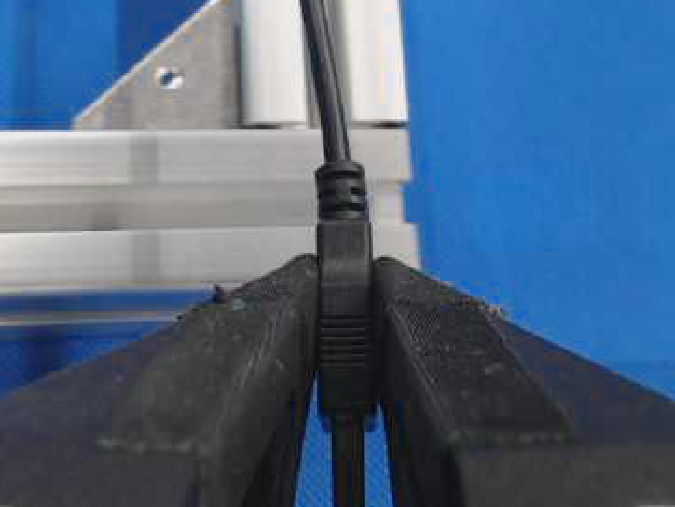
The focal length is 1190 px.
1. Checking: how far is point <385, 49> from point <519, 205>?
(a) 72mm
(b) 51mm
(c) 36mm
b
2. Point <519, 205> or point <88, 269>: which one is nearer the camera?
(a) point <88, 269>
(b) point <519, 205>
a
3. At what distance from the camera does point <482, 440> appear?
(a) 53mm
(b) 117mm
(c) 79mm
(d) 173mm
c
4. Say which is nearer to the lens: point <455, 429> or point <597, 122>.
(a) point <455, 429>
(b) point <597, 122>
a
5. How far does the camera sit from point <385, 49>?
(a) 448mm
(b) 956mm
(c) 210mm
c
6. At what distance from the camera does point <541, 181> appear?
(a) 516mm
(b) 246mm
(c) 1083mm
b
7. Quick check: how far is point <455, 429> from point <541, 181>?
(a) 169mm
(b) 309mm
a
